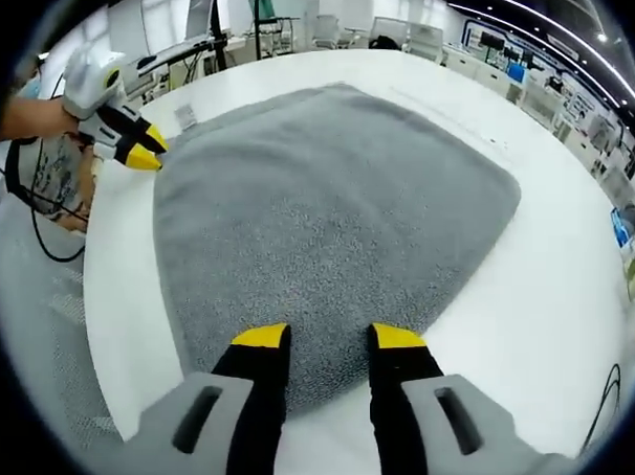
[request] distance camera the towel at x=332, y=204
[reply] Looks like 18 cm.
[request] Given 100 cm, is point x=320, y=47 nearer the camera than that? Write 1 for yes and 0 for no.
[reply] 0
[request] What's the camera's distance to point x=184, y=337?
[reply] It's roughly 12 cm from the lens.
